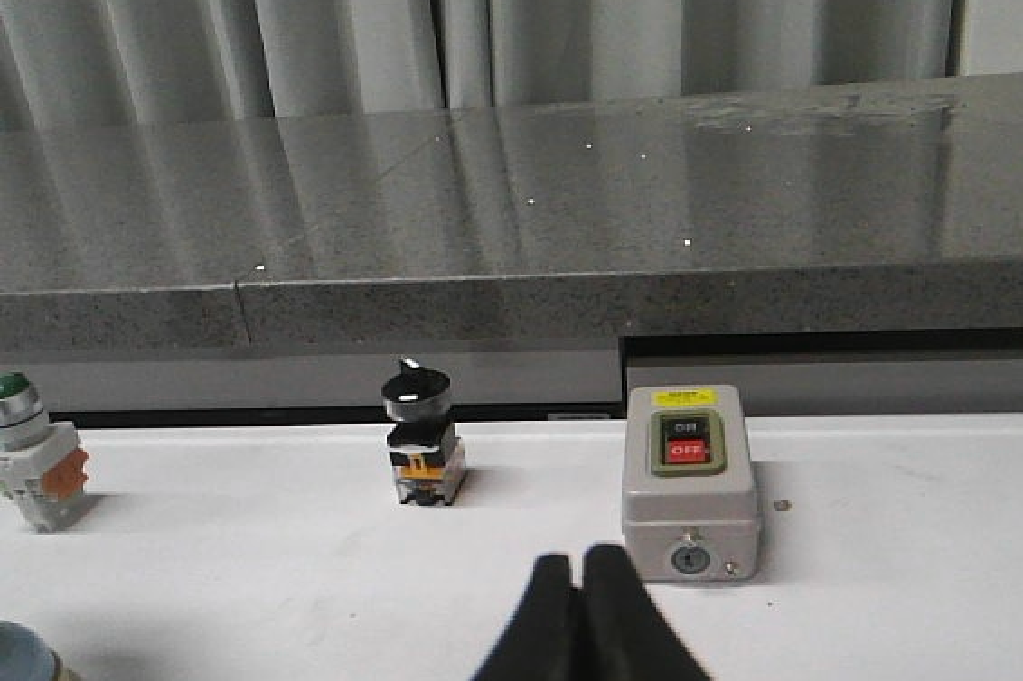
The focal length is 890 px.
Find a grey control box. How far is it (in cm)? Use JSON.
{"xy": [689, 477], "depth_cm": 38.3}
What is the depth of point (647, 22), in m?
1.066
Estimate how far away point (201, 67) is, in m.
1.149
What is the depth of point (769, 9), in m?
1.078
